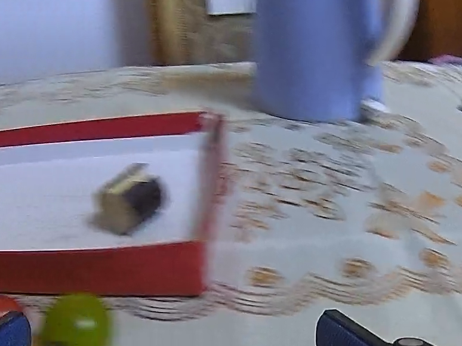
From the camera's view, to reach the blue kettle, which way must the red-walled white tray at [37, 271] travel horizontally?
right
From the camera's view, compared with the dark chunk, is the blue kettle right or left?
right
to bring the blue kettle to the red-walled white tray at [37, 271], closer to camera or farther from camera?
closer
